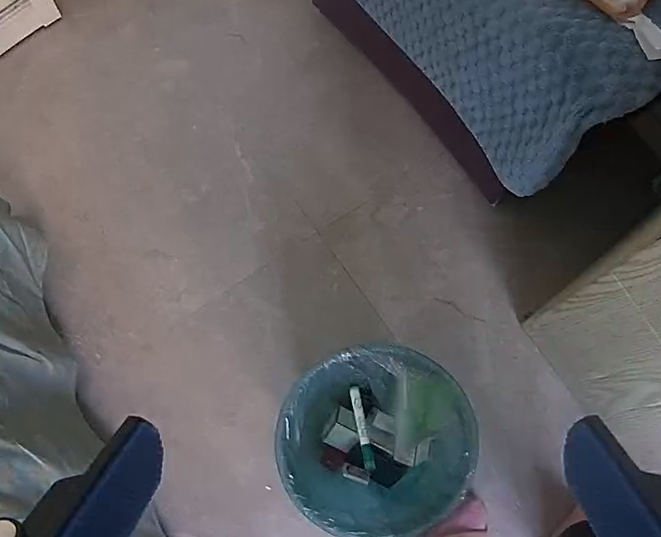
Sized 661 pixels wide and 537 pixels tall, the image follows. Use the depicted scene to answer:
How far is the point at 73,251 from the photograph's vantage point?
97.7 centimetres

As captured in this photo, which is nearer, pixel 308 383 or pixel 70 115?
pixel 308 383

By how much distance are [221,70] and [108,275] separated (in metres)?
0.53

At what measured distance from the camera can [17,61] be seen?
46.92 inches

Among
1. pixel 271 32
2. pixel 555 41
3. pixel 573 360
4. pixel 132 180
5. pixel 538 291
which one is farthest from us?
pixel 271 32

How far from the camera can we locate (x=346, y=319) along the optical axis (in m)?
0.92

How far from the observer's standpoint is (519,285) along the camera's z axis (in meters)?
0.92

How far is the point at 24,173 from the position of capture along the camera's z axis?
105.1 cm

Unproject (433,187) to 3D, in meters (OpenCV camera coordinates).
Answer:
(0.201, -0.160, 0.992)

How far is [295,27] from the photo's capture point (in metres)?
1.15

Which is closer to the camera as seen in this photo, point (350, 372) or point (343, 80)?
point (350, 372)

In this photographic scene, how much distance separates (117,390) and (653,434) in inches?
36.00

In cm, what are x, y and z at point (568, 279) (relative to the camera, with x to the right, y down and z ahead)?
(45.9, 1.7, 92.3)

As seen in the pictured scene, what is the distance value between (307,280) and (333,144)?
0.963ft

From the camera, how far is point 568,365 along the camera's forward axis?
2.639ft

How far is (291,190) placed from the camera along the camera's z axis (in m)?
1.00

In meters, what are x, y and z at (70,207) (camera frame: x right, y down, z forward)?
(-0.566, -0.138, 1.014)

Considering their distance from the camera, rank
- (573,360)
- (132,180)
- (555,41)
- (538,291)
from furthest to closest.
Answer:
(132,180), (538,291), (573,360), (555,41)

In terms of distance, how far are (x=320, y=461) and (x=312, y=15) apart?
101.0 centimetres

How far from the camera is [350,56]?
3.645ft

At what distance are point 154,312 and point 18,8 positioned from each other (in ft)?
3.33

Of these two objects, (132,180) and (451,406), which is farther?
(132,180)

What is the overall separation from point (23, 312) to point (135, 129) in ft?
1.78
